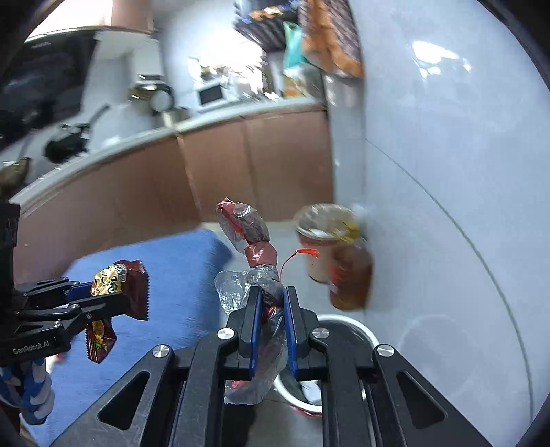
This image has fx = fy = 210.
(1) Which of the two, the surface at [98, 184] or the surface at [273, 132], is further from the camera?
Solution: the surface at [273, 132]
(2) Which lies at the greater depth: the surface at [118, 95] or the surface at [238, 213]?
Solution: the surface at [118, 95]
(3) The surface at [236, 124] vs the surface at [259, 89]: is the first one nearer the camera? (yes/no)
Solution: yes
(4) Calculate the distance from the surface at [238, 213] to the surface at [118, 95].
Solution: 186.0 cm
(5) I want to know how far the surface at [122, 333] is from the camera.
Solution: 27.2 cm
